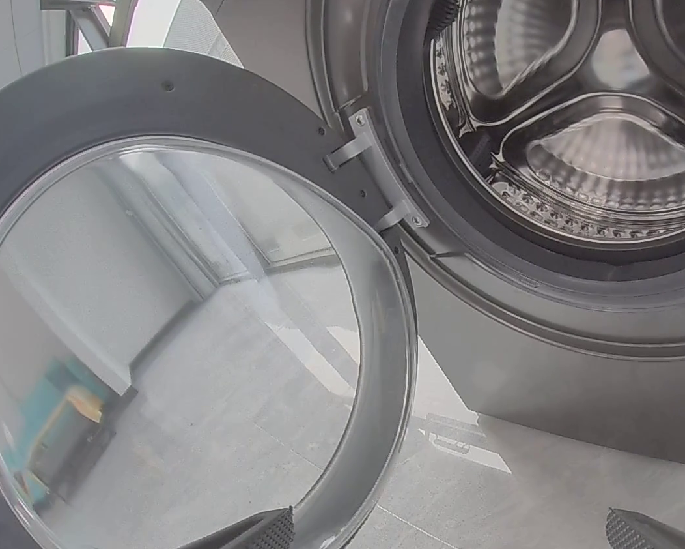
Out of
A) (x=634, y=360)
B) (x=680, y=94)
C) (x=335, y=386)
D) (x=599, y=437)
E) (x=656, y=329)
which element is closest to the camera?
(x=656, y=329)

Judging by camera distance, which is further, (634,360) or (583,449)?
(583,449)

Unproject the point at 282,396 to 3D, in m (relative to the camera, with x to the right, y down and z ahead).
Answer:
(-0.207, 0.383, 1.075)

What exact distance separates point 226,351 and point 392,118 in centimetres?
168.2

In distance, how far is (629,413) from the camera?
0.277m

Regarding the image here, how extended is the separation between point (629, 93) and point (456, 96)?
0.264 m

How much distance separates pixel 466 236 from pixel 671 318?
0.204m

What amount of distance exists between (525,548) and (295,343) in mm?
1085

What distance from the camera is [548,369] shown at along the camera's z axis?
33.8 centimetres

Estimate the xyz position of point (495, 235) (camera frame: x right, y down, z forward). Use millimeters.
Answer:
(148, -42, 315)

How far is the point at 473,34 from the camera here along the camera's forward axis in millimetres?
455

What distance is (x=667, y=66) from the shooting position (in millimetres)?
264

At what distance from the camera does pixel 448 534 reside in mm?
408

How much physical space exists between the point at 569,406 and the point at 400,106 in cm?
40.5

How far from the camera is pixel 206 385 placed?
1562 millimetres

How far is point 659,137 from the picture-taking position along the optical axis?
322mm

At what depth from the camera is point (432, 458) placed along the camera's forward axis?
54.8 cm

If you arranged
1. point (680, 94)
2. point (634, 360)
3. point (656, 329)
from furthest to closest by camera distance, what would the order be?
point (680, 94) > point (634, 360) > point (656, 329)

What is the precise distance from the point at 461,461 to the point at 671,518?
1.152 feet

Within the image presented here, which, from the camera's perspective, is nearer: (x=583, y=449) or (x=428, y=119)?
(x=428, y=119)

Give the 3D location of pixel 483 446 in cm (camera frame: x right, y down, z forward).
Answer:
(23.5, 29.7, 50.0)

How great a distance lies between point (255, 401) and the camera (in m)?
1.143

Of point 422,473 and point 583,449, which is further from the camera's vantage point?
point 422,473
